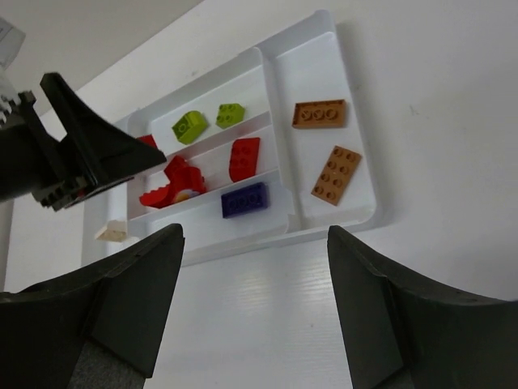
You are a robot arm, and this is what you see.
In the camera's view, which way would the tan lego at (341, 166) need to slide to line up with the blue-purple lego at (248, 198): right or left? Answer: left
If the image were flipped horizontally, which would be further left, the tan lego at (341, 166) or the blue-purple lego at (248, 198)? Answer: the tan lego
